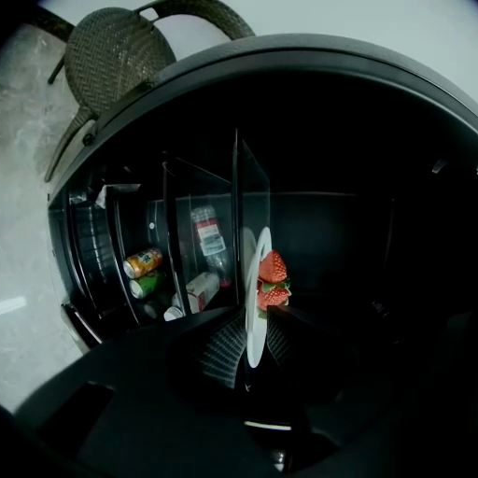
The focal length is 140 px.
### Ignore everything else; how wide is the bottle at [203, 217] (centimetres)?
around 6.4cm

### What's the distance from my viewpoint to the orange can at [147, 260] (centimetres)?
around 35.0cm

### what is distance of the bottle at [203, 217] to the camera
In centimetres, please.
around 34.5cm

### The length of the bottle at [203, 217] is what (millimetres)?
around 233mm

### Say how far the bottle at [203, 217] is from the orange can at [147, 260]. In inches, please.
around 8.6in

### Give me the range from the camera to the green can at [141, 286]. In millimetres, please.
around 321mm

